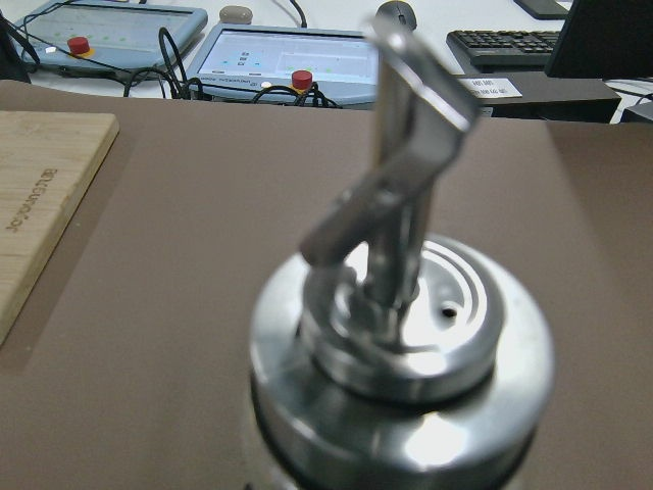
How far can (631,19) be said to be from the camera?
1.515 ft

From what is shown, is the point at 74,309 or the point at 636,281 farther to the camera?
the point at 636,281

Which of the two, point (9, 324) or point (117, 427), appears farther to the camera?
point (9, 324)

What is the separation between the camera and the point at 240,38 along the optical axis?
0.767m

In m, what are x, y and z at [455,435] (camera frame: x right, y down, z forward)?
(0.034, 0.051, 0.125)

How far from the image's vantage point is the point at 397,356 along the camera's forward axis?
127mm

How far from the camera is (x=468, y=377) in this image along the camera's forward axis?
128 millimetres

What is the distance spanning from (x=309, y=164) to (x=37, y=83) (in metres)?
0.509

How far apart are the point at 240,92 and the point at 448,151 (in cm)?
57.4

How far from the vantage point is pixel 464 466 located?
4.78 inches

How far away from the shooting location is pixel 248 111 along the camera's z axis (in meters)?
0.468

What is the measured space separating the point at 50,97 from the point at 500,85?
1.701 feet

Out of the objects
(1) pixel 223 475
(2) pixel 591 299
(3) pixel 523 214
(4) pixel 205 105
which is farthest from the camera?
(4) pixel 205 105

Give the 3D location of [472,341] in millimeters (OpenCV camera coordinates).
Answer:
(40, 27, 131)

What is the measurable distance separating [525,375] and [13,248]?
1.035 feet

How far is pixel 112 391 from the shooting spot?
0.260 metres

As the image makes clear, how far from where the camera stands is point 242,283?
31.8 cm

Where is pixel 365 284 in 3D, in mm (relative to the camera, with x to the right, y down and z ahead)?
(11, 12, 139)

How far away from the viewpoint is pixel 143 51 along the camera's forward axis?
0.707 meters

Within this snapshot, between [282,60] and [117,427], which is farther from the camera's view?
[282,60]

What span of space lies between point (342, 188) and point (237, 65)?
0.402 m

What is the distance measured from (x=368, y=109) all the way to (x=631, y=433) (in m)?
0.494

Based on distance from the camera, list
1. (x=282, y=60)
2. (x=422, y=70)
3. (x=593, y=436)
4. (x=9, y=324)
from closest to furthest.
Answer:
(x=422, y=70) < (x=593, y=436) < (x=9, y=324) < (x=282, y=60)
